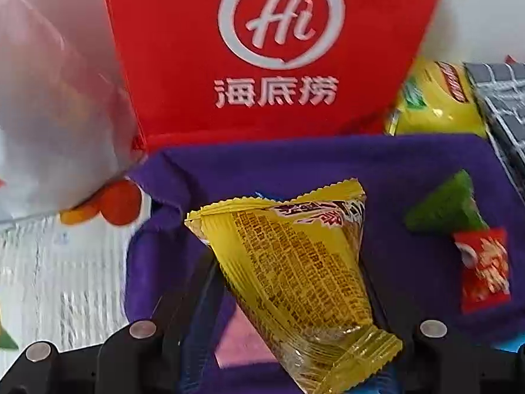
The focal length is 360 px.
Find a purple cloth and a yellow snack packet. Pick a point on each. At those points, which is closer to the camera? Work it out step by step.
Purple cloth: pixel (352, 166), depth: about 33.9 cm
Yellow snack packet: pixel (299, 278), depth: about 9.5 cm
Depths: 9.5 < 33.9
Closer: yellow snack packet
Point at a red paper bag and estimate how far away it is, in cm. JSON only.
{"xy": [270, 7], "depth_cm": 21.7}
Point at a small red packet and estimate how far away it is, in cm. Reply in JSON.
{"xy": [484, 269], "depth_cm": 26.2}
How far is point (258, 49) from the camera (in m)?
0.24
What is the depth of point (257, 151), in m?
0.31
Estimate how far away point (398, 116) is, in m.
0.35
